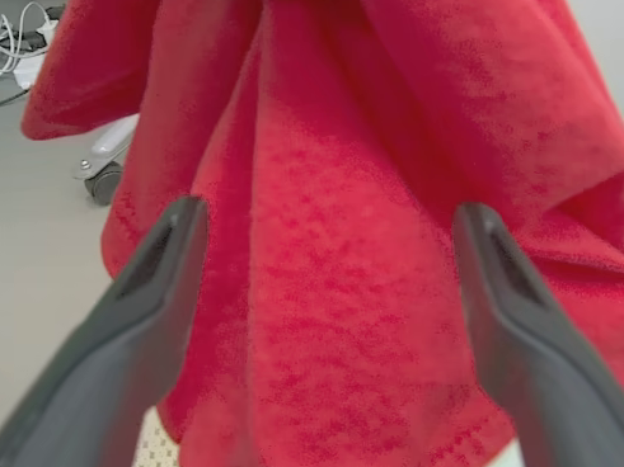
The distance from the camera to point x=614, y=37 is 626mm.
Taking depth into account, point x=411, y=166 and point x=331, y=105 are 20mm apart.
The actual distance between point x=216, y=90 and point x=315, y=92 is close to 27mm.
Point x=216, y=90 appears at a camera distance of 136mm.
